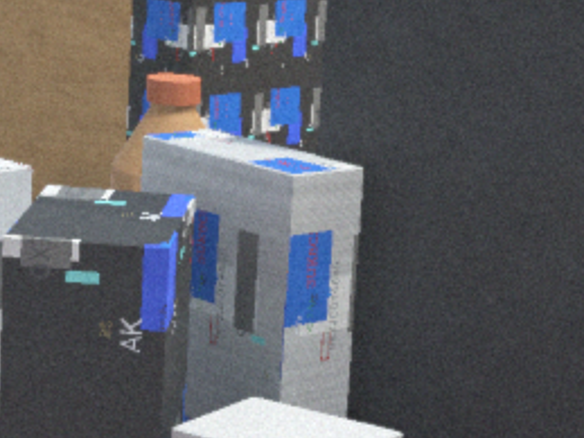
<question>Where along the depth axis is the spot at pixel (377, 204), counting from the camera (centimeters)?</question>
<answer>About 89.0 cm.</answer>
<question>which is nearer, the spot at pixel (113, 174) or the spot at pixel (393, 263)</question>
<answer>The spot at pixel (393, 263).</answer>
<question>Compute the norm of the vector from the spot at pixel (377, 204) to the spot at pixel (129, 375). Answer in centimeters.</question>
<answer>About 14.7 cm.</answer>
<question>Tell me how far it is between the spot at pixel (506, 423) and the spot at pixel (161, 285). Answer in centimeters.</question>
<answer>About 17.2 cm.</answer>
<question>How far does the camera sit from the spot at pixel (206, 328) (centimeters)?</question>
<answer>About 89.9 cm.</answer>
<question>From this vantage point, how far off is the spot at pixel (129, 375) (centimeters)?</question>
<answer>About 79.6 cm.</answer>
